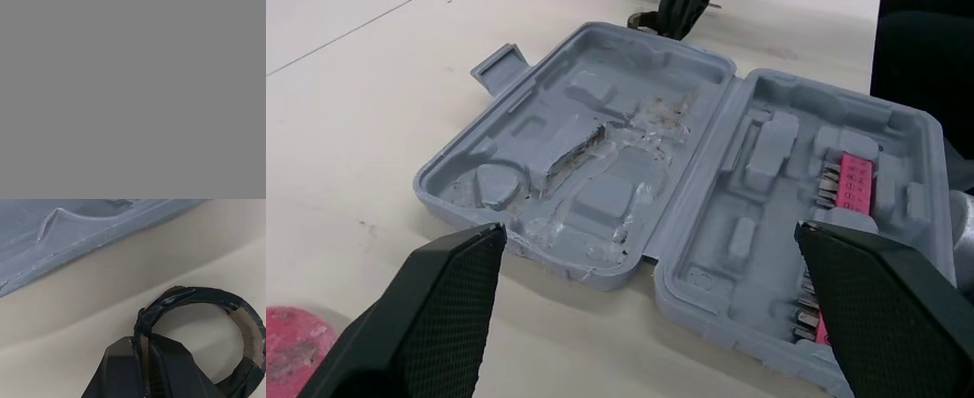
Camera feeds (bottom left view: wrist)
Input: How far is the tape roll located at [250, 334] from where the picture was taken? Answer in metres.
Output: Roughly 0.100 m from the viewpoint.
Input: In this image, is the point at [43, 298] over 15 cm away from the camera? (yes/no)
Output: No
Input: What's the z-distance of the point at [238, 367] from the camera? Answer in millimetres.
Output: Approximately 103 mm.
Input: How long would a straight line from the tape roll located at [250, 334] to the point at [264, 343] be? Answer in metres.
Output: Approximately 0.006 m.
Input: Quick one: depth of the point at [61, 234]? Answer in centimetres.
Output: Approximately 8.4 cm.
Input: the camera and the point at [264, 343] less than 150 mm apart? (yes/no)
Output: Yes
